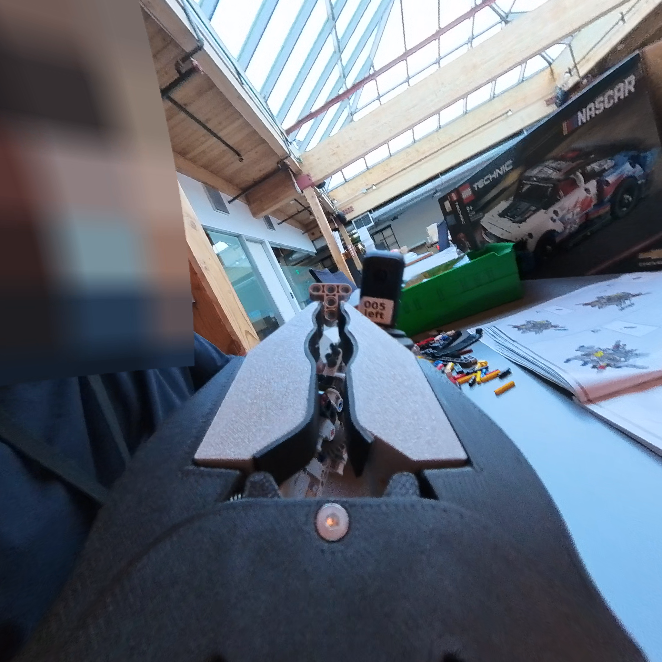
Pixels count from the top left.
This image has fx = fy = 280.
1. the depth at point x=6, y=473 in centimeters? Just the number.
22.1
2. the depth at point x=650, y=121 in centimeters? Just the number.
32.7
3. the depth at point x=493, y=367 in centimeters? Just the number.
33.7
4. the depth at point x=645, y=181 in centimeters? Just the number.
35.4
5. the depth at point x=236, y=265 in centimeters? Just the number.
469.3
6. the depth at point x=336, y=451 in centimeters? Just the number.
16.5
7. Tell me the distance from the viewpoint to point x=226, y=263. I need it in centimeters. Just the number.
453.9
